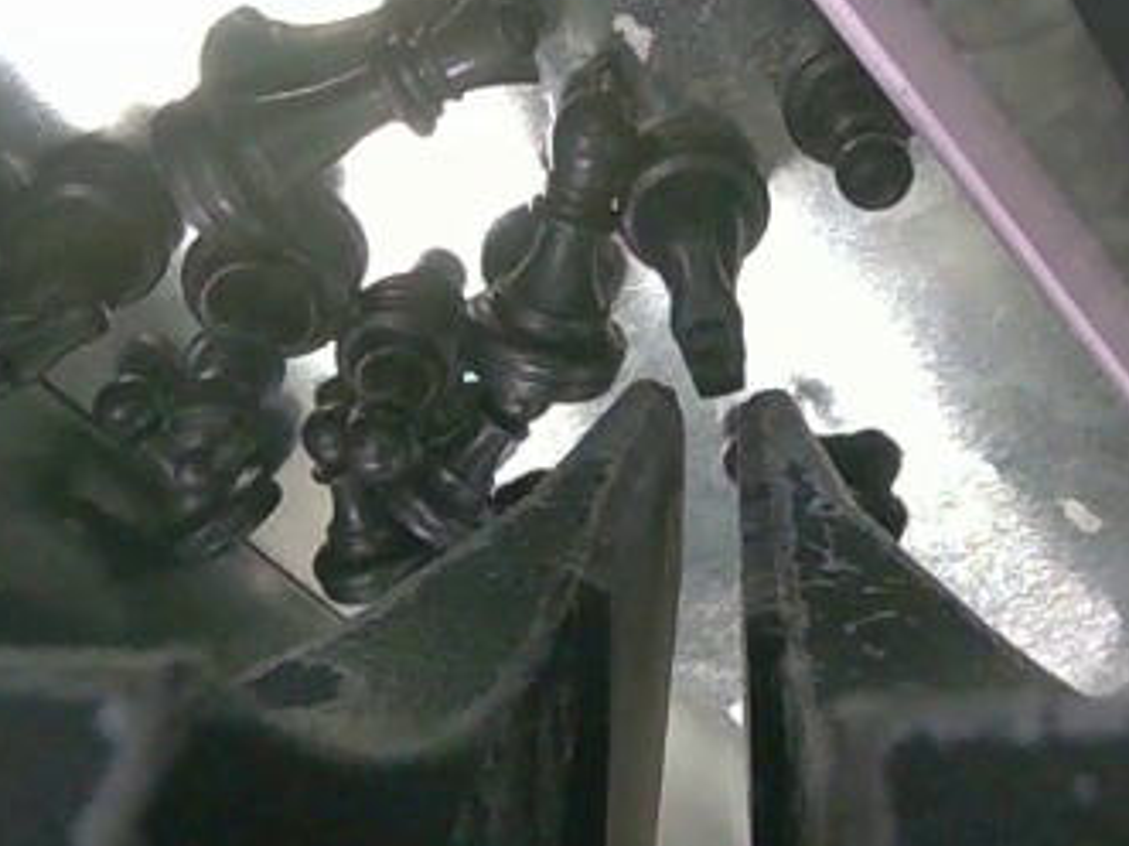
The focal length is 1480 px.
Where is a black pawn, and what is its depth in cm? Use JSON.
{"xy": [697, 209], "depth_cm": 16.2}
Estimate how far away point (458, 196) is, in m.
0.174
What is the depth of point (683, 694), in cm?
21.7
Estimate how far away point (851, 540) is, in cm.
9.8
